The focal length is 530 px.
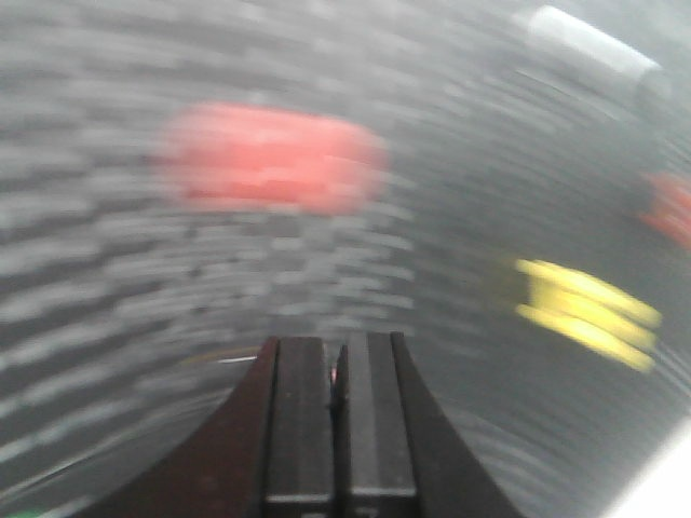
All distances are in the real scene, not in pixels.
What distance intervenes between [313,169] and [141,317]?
0.087 meters

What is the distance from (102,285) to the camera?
167 millimetres

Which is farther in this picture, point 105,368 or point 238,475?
point 105,368

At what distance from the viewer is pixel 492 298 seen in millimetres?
313

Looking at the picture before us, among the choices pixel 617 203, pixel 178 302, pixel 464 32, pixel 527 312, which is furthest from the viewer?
pixel 617 203

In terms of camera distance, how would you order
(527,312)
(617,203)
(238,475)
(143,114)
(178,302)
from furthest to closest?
(617,203) → (527,312) → (178,302) → (143,114) → (238,475)

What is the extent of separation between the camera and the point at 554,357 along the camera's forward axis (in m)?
0.295

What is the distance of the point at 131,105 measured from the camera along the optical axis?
157mm

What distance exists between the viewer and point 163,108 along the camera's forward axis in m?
0.165

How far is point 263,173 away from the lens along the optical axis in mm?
201

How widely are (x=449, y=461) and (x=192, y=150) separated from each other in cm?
13.7

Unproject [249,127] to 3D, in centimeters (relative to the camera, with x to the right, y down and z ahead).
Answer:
(-3.8, -4.7, 23.3)

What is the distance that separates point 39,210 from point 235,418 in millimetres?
104

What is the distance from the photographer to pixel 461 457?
75 millimetres

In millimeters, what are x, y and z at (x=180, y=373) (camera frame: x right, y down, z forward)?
(-56, 50, 191)

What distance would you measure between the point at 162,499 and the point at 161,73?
0.435 ft

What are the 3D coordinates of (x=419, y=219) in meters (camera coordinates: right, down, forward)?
(0.039, -0.007, 0.245)

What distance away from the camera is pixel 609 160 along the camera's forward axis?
12.34 inches

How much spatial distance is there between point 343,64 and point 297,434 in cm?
15.5

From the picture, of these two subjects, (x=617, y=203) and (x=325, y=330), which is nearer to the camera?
(x=325, y=330)

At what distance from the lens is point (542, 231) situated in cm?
30.1

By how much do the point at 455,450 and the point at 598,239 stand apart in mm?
279

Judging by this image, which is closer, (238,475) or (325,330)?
(238,475)
